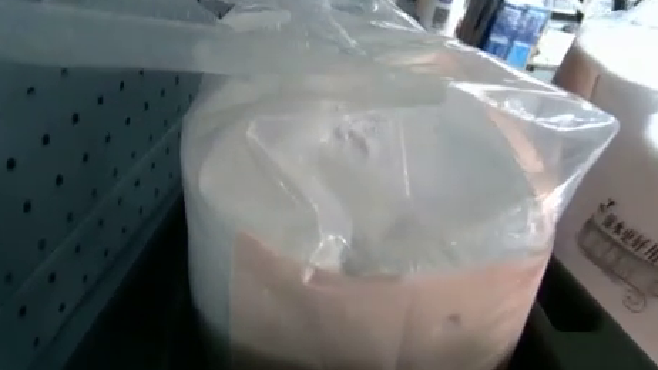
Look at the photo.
[request] Quick sanity check: the spot at (593, 44) more than 28 centimeters out from the camera? (Y/N)
[reply] N
[request] Quick sanity check: the spot at (89, 224) more than 20 centimeters out from the camera? (Y/N)
[reply] Y
[request] Quick sanity check: the spot at (584, 87) more than 24 centimeters out from the camera? (Y/N)
[reply] N
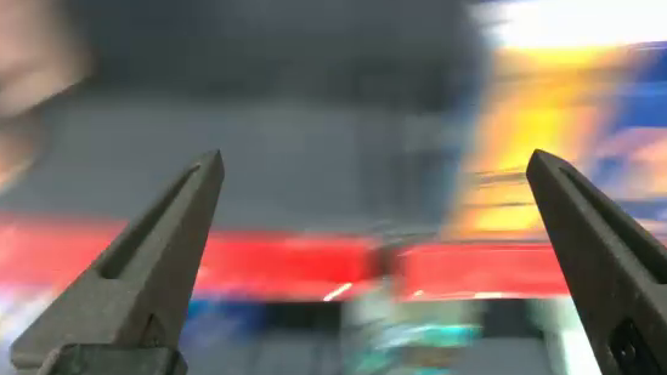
[request] Quick sanity check: the spot at (244, 216) more than 50 centimeters out from the camera? (Y/N)
[reply] N
[request] Quick sanity check: the spot at (570, 102) more than 42 centimeters out from the camera? (Y/N)
[reply] N
[request] Quick sanity check: the spot at (124, 74) more than 70 centimeters out from the camera? (Y/N)
[reply] N
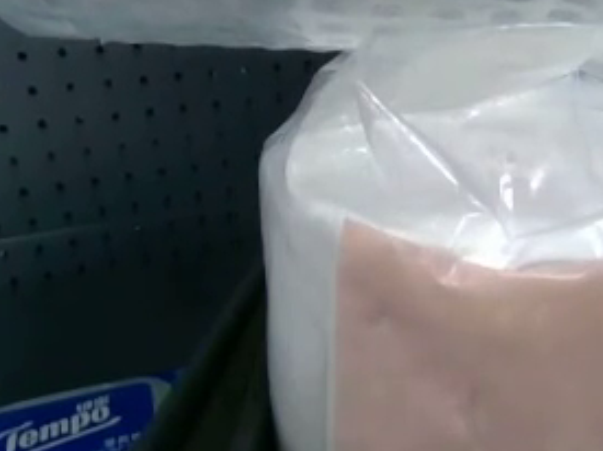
[request] Quick sanity check: the spot at (42, 443) more than 70 centimeters out from the camera? (Y/N)
[reply] N
[request] Quick sanity check: the spot at (134, 279) more than 150 centimeters out from the camera? (Y/N)
[reply] N
[request] Quick sanity check: the spot at (152, 171) more than 30 centimeters out from the camera? (Y/N)
[reply] Y
